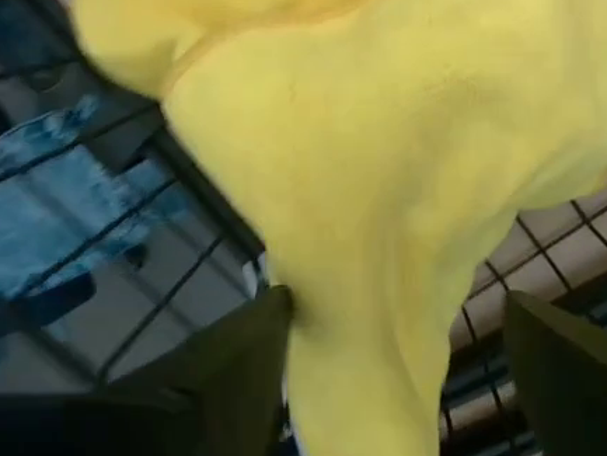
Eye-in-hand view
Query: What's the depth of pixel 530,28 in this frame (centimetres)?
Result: 10.2
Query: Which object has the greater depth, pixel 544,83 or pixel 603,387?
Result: pixel 544,83
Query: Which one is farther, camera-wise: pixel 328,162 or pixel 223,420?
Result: pixel 328,162
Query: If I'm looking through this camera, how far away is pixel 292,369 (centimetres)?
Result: 11.8
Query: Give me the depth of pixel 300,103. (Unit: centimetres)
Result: 10.3
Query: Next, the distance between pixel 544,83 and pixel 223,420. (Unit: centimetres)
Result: 10.4
